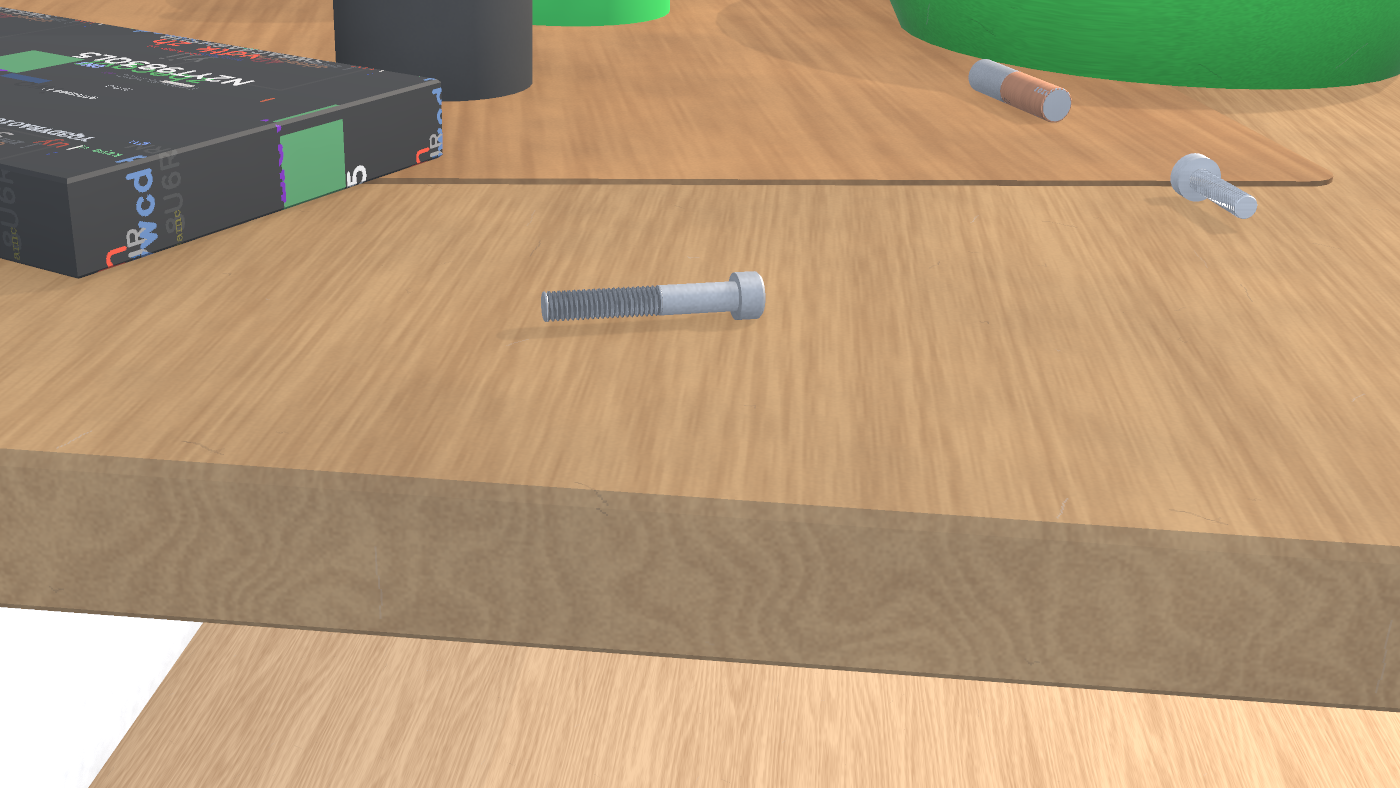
(1) the battery at <1020, 90> or the bolt at <1208, 184> nearer to camera
Solution: The bolt
(2) the surface at <191, 781> or the surface at <1, 163> nearer to camera
Solution: The surface at <1, 163>
(3) the surface at <727, 23> or the surface at <958, 686> nearer to camera
Solution: The surface at <727, 23>
(4) the surface at <562, 389> or the surface at <1347, 605> nearer to camera
Solution: The surface at <1347, 605>
(5) distance from camera to the surface at <1150, 28>?
Solution: 20.3 inches
(6) For the log: distance between the bolt at <1208, 184> and the battery at <1020, 90>?
Solution: 4.0 inches
